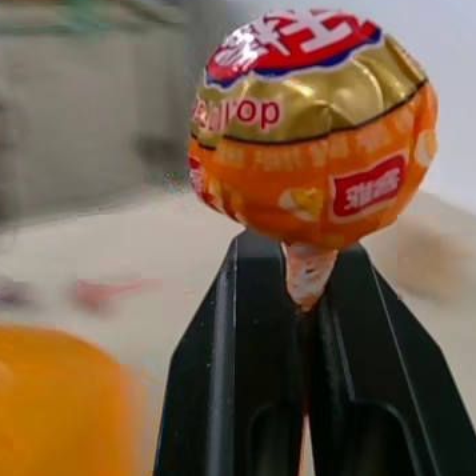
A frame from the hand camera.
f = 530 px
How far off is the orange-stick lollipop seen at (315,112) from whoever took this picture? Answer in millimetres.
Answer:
57 millimetres.
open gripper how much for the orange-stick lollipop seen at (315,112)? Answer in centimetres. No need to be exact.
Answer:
3 centimetres.
